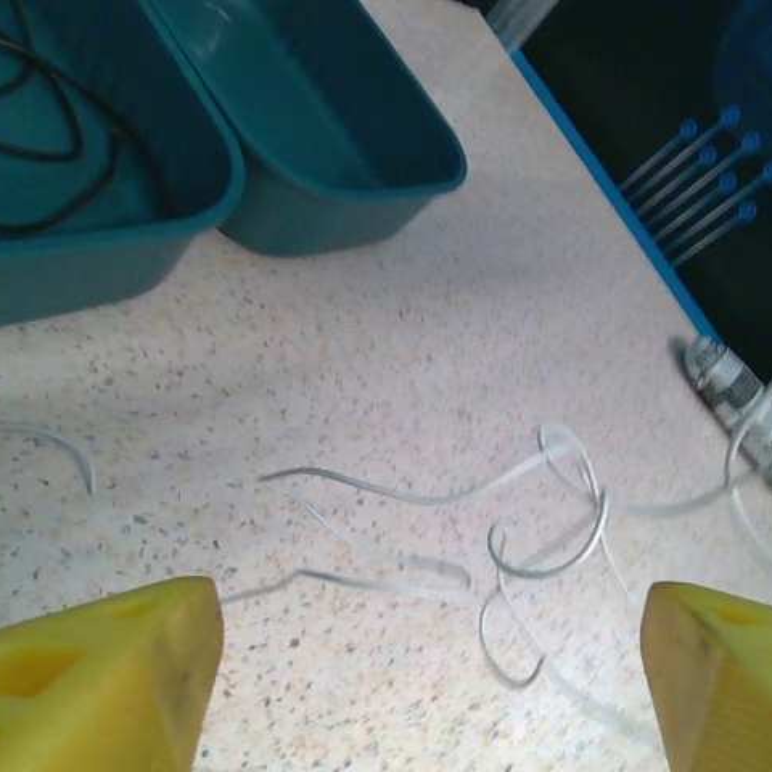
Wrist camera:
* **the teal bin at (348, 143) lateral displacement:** left 57 millimeters
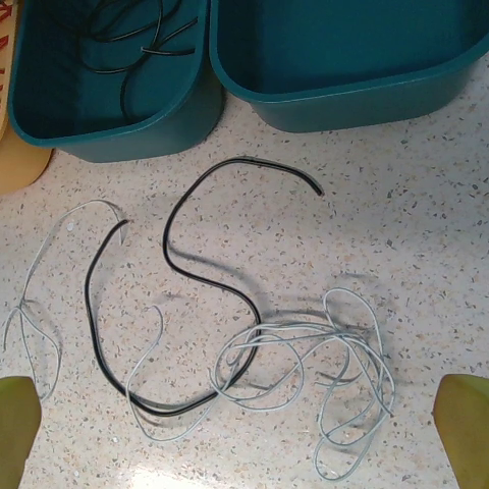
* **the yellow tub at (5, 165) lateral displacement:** left 184 millimeters
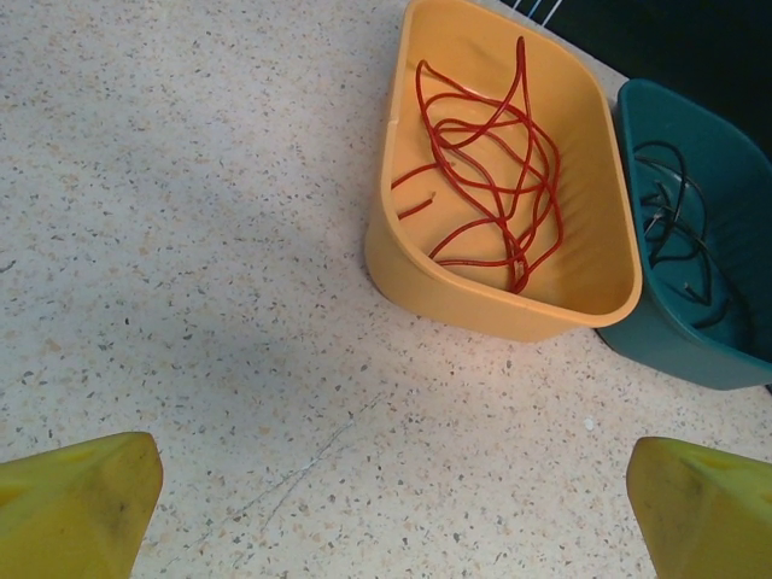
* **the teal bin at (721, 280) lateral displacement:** right 279 millimeters
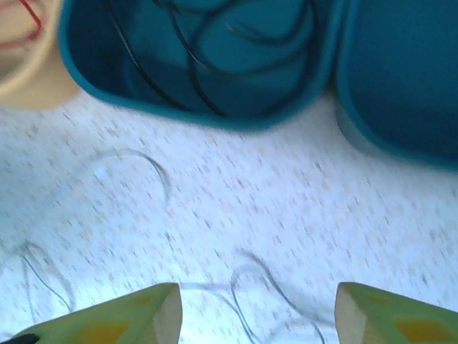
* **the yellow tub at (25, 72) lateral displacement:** left 136 millimeters
